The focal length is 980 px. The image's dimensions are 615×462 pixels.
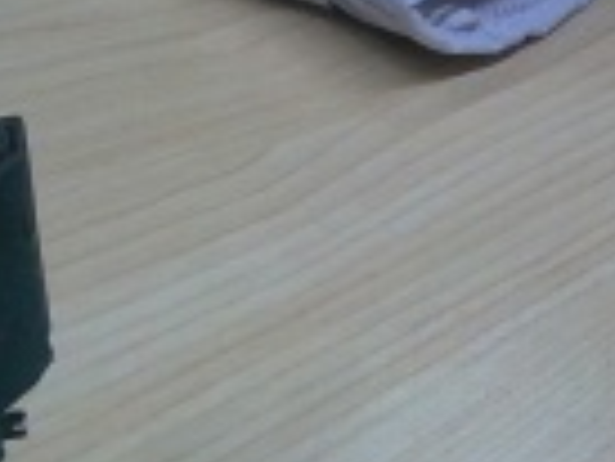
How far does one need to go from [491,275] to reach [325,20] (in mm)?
122

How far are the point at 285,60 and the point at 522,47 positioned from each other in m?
0.068

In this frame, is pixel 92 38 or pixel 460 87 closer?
pixel 460 87

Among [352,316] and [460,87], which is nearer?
[352,316]

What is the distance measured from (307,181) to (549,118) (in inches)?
2.60

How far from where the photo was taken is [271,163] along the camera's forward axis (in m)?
0.232

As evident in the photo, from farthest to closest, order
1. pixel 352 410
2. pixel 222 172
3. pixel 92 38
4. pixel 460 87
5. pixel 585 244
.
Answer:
pixel 92 38
pixel 460 87
pixel 222 172
pixel 585 244
pixel 352 410

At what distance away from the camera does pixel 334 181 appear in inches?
8.83

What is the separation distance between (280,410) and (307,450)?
0.033 ft

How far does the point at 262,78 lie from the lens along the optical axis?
263 millimetres

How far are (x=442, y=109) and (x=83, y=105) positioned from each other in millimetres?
92

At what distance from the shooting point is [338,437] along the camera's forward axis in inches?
6.60

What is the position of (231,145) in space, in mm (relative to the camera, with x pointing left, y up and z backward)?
(18, 21, -238)

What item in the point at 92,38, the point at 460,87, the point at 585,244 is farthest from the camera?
the point at 92,38

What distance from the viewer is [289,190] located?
8.78 inches

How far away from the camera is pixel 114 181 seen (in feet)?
0.747

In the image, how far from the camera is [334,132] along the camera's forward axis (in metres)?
0.241

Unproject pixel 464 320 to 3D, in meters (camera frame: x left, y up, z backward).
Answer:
(-0.031, -0.017, -0.188)

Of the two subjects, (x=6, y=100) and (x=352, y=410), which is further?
(x=6, y=100)

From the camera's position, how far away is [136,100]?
0.255 metres

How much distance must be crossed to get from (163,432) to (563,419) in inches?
2.66

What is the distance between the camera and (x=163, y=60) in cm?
27.2

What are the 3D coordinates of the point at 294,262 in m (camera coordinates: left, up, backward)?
(0.002, -0.006, -0.204)
